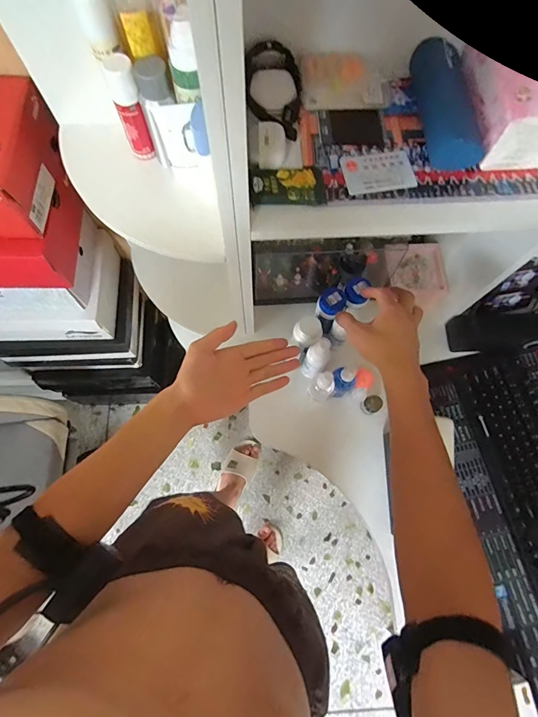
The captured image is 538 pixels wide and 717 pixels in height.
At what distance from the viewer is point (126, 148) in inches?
21.22

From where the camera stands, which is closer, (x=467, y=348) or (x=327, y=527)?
(x=467, y=348)

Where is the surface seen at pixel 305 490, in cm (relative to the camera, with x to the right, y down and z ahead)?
(13.5, 48.2, 138.0)

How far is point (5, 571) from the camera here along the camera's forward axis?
32.8 cm

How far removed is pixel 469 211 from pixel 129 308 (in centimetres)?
84.3

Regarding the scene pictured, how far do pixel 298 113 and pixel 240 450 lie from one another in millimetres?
1114

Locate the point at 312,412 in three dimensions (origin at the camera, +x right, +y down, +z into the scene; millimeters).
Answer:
(82, 103, 712)

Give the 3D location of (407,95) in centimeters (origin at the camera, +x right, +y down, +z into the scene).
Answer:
(18.1, -34.4, 49.4)

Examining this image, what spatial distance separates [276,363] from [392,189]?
0.263m

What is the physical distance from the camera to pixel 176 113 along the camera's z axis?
0.426 meters

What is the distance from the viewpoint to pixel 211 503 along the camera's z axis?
2.488 ft

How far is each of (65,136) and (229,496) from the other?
1.084m

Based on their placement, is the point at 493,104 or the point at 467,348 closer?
the point at 493,104

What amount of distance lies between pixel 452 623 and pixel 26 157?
75.3 centimetres

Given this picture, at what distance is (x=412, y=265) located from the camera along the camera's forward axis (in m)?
0.748

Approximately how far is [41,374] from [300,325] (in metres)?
0.901

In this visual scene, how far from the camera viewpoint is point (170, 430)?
449 millimetres

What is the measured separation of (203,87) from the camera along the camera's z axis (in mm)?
270

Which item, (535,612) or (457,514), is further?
(535,612)

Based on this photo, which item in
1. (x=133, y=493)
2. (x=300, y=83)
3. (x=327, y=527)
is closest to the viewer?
(x=133, y=493)

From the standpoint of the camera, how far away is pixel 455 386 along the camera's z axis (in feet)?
2.357

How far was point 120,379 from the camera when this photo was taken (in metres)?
1.197

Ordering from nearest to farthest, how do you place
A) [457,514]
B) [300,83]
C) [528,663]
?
[457,514] → [300,83] → [528,663]
